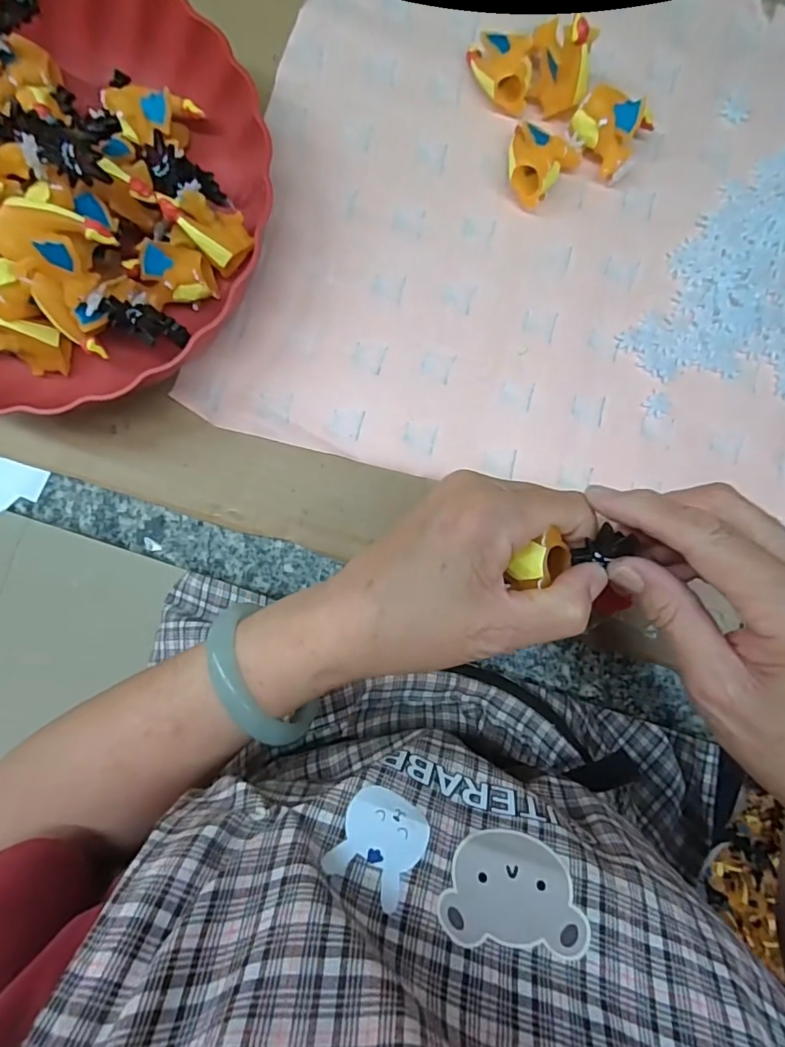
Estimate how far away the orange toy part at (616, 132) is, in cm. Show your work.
Edges: (642, 99), (594, 160)
Physical size ≈ 4.6 cm
Size in pixels = √((642 - 594)² + (160 - 99)²) = 78 px
Focal length ≈ 510 px
Depth = focal length · physical size / size in pixels = 510 · 4.6 / 78 = 30.1 cm
